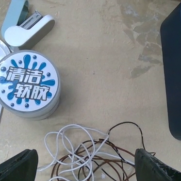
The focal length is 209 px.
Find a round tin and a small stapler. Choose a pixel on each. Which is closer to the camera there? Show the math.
Round tin: pixel (25, 82), depth ~ 19.9 cm
Small stapler: pixel (25, 25), depth ~ 25.2 cm
Comparison: 19.9 < 25.2
Closer to the camera: round tin
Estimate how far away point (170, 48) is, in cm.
28.1
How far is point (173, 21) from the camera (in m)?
0.269
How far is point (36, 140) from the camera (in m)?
0.263
